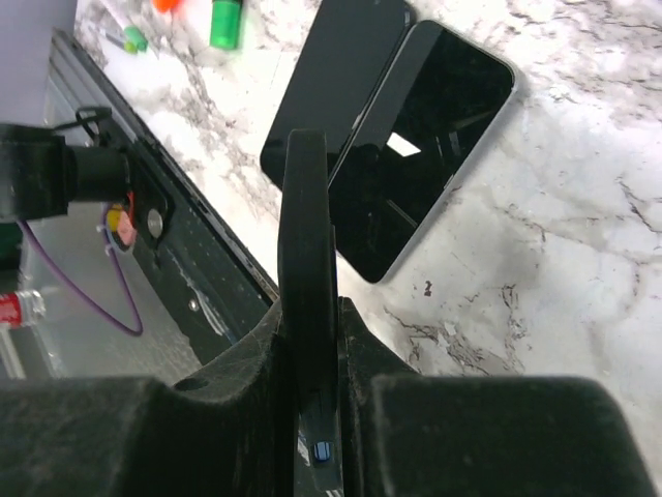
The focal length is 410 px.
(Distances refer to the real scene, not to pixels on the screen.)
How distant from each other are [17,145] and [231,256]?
20.7 cm

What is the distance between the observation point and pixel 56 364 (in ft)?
2.487

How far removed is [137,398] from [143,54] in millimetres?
489

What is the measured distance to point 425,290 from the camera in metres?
0.245

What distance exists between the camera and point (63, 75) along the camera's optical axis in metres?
0.573

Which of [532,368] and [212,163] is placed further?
[212,163]

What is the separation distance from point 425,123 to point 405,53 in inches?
1.62

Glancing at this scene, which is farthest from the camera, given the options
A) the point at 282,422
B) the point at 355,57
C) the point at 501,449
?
the point at 355,57

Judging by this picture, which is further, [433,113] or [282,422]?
[433,113]

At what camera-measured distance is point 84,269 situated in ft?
1.996

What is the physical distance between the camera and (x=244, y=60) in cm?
32.5

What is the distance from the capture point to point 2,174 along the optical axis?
1.138ft

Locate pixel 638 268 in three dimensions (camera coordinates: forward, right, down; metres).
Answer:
(0.176, 0.134, 0.008)

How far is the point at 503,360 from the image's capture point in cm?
21.9

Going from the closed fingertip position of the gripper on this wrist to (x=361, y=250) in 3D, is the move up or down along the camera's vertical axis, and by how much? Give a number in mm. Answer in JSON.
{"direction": "up", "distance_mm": 20}

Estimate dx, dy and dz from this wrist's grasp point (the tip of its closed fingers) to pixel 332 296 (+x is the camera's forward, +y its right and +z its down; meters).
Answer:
(-0.053, 0.005, -0.009)

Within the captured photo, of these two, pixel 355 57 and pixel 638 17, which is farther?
pixel 355 57

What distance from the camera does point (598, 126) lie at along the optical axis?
179 mm

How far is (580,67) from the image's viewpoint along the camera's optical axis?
0.594 feet

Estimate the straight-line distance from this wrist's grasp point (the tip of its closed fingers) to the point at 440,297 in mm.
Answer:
113

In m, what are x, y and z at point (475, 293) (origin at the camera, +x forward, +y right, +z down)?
(0.225, 0.078, 0.023)

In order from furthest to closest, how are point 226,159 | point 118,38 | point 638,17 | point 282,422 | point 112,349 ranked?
point 112,349 → point 118,38 → point 226,159 → point 638,17 → point 282,422

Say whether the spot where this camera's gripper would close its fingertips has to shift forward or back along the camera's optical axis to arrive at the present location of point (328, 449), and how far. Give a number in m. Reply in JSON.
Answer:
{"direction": "back", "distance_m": 0.019}

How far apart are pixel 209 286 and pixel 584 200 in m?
0.321

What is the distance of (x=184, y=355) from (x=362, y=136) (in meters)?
0.319

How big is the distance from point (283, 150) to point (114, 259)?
344mm

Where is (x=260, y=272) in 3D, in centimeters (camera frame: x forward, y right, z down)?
(34.8, -6.3, 1.8)
